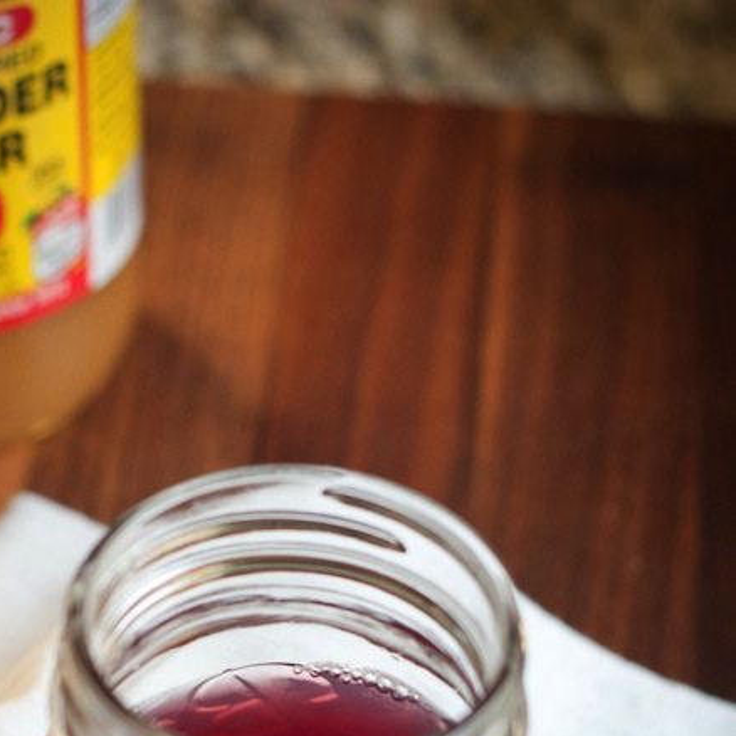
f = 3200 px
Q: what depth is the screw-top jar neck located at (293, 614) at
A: 55.4 cm.
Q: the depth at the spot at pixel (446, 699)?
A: 54.2 cm.
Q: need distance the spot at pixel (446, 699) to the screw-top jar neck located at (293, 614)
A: 3.2 cm.
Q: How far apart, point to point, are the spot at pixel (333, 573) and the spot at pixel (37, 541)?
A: 13.9 cm.
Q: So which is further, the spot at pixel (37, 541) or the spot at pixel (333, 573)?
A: The spot at pixel (37, 541).
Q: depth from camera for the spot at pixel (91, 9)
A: 66.1 cm.
